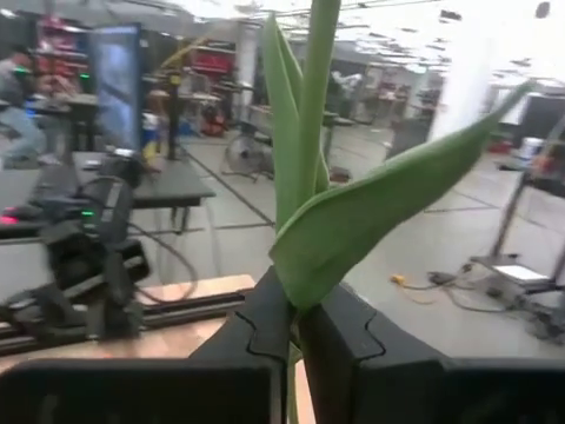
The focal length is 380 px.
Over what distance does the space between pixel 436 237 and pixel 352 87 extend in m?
2.256

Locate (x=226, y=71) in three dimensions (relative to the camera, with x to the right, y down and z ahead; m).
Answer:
(-0.833, -2.073, 5.586)

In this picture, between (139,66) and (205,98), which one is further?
(205,98)

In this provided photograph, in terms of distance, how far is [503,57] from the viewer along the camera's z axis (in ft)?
13.794

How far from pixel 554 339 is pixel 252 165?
12.121 feet

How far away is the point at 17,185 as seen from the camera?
132.9 centimetres

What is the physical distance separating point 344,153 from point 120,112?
4.215 meters

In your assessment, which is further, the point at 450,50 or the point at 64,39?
the point at 450,50

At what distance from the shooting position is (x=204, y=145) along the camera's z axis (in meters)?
5.810

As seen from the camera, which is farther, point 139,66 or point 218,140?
point 218,140

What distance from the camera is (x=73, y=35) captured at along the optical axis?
11.914 feet

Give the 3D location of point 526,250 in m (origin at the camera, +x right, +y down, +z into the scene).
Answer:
(2.164, 0.341, 3.538)

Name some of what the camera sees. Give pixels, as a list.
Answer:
- leaves (373, 218)

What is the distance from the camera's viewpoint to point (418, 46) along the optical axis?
485.8cm

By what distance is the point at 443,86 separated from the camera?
4812 mm

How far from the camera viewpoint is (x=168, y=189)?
1.386 m

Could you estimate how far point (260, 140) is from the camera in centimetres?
541.0

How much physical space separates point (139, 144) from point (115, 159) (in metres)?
0.410
